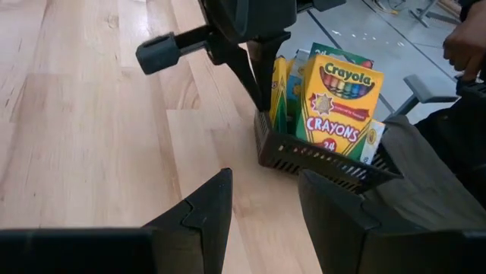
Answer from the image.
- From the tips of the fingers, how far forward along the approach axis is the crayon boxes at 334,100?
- 13.8 centimeters
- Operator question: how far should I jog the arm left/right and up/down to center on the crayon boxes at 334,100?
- 7.5 centimeters to the right and 1.0 centimeters up
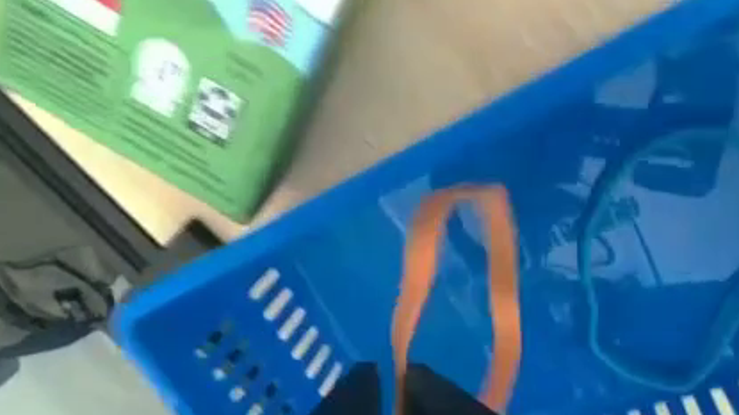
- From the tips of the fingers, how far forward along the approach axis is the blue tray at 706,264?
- 4.0 centimeters
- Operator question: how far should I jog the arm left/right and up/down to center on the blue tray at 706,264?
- 8.0 centimeters to the right and 1.0 centimeters up
